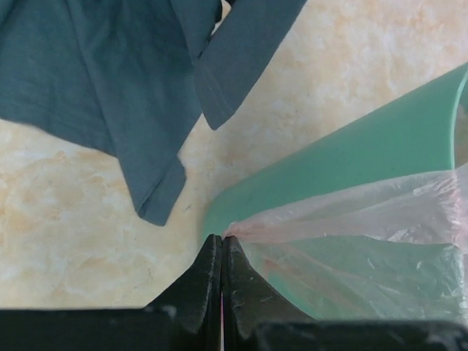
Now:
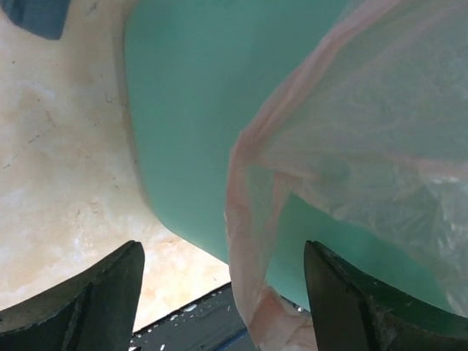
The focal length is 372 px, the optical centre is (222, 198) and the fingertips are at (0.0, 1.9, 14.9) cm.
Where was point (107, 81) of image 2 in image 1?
[190, 252]
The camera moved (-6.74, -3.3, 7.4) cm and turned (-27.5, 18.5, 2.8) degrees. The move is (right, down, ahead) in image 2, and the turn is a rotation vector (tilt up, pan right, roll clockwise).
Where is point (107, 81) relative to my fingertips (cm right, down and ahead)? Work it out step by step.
In image 1: (190, 252)
Lens distortion: small
With the camera's turn undone = (190, 252) rotated by (27.5, -18.5, -2.8) degrees = (52, 68)
Parallax in x = 52 − 107 = -55 px
Pixels from centre = 52 − 222 = -170 px
Depth = (focal length × move right − pixels from centre × move ahead) / parallax = (372 × (-6.74) − (-170) × 7.4) / (-55) = (-2507.28 − (-1258)) / (-55) = -1249.28 / (-55) = 22.7 cm
Right of the camera = (x − centre x) × depth / focal length = (107 − 222) × 22.7 / 372 = -7.0 cm
Down from the camera = (y − centre y) × depth / focal length = (81 − 198) × 22.7 / 372 = -7.1 cm
Offset = (right, down, depth) − fingertips = (-7.0, -7.1, 22.7) − (0.0, 1.9, 14.9) = (-7.0, -9.0, 7.8) cm
Between the fingers? no
